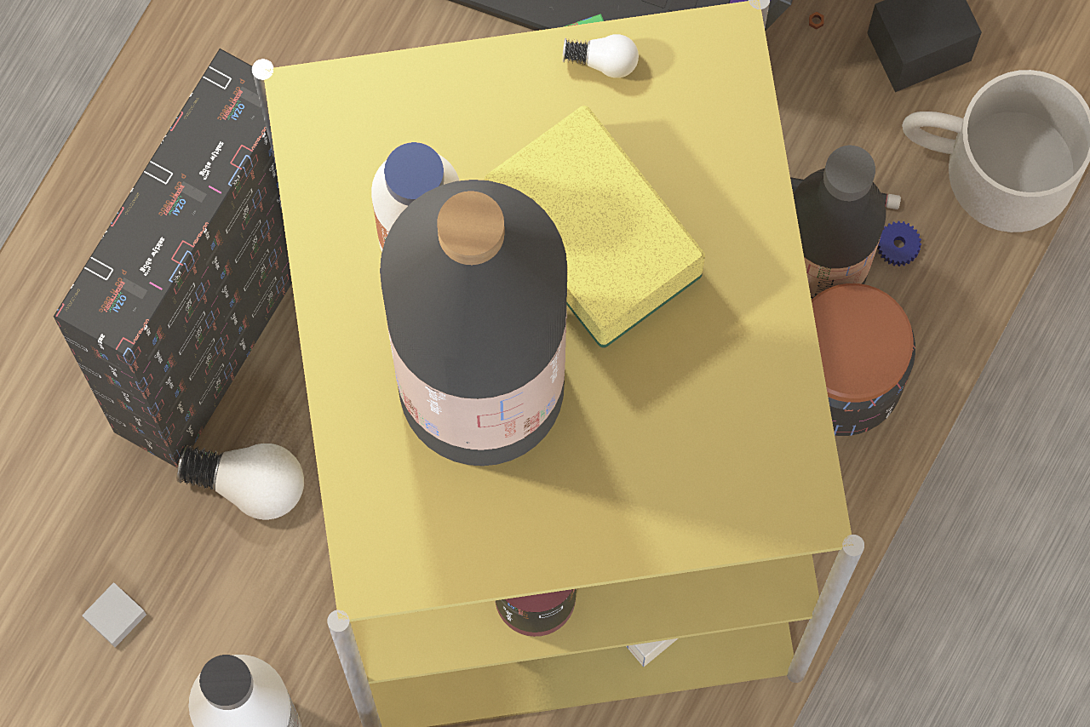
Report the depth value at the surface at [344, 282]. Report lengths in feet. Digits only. 6.3
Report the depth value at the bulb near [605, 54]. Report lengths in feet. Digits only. 6.3
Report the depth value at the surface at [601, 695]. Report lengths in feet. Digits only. 7.6
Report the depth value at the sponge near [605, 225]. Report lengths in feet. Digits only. 6.2
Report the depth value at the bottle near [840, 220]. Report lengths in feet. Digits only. 7.2
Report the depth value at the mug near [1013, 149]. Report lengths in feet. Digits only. 7.9
